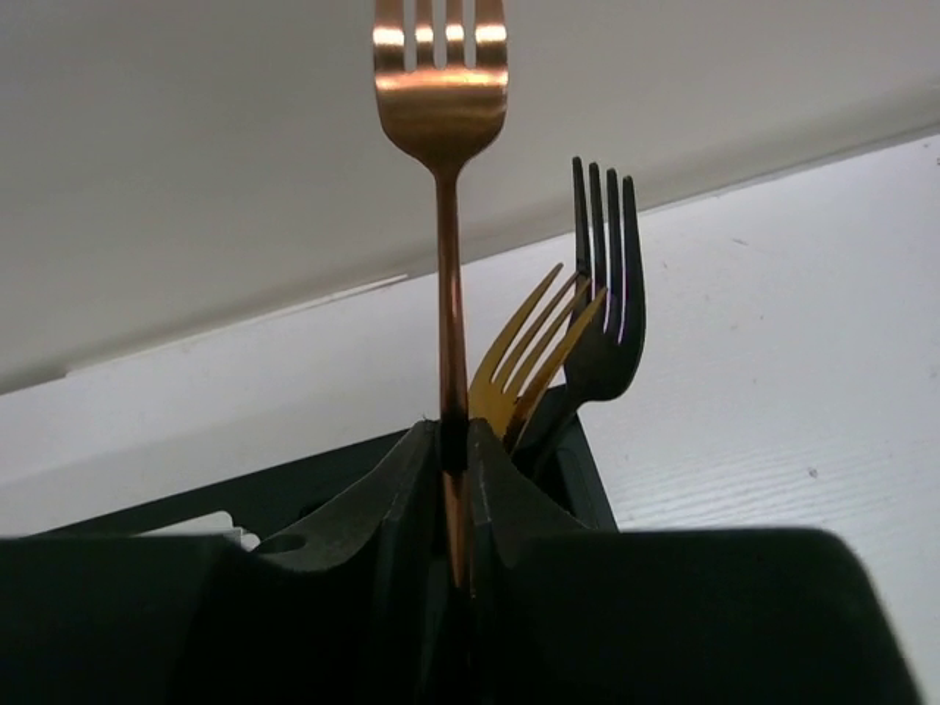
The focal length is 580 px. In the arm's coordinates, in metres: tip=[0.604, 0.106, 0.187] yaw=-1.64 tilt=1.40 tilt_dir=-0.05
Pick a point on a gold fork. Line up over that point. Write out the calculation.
Gold fork: pixel (501, 400)
Where the gripper would land: (452, 431)
Error right in the picture ≈ 0.013 m
Error up in the picture ≈ 0.006 m
Picture right, in the arm's axes = (cos(yaw), sin(yaw)) = (cos(-1.64), sin(-1.64)) = (-0.069, -0.998)
Picture up, in the arm's axes = (-sin(yaw), cos(yaw)) = (0.998, -0.069)
Move = error right · picture right + error up · picture up = 0.013 · (-0.069, -0.998) + 0.006 · (0.998, -0.069) = (0.005, -0.013) m
New position = tip + move = (0.604, 0.106) + (0.005, -0.013) = (0.609, 0.093) m
Length of the move = √(0.005² + (-0.013)²) = 0.014 m
Lined up before the move (within 0.02 m)? 0.014 < 0.02, so yes
